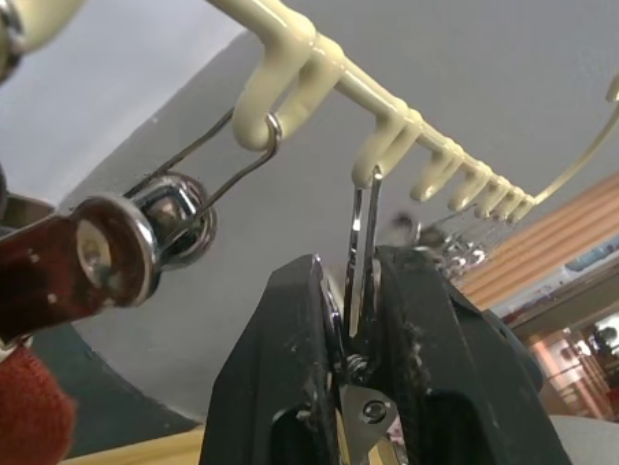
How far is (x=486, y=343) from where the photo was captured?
0.236 feet

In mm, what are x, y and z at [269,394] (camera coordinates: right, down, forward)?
(-5, 20, 66)

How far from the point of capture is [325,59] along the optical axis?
0.099m

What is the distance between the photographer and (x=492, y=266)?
463 millimetres

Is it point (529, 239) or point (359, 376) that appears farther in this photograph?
point (529, 239)

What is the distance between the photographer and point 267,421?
0.208ft

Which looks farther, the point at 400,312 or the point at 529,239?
the point at 529,239

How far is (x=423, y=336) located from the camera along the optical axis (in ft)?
0.227

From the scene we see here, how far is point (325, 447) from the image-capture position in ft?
0.210

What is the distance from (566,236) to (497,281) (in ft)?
0.217

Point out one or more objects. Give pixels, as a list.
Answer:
- hanger (325,63)

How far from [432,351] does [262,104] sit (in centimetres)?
5.6

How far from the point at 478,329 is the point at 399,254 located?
2.2cm

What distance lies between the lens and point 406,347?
6.9cm

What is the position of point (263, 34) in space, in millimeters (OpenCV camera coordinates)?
(-8, -33, 90)

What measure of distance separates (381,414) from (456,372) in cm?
3.4

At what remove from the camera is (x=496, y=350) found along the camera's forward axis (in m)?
0.071
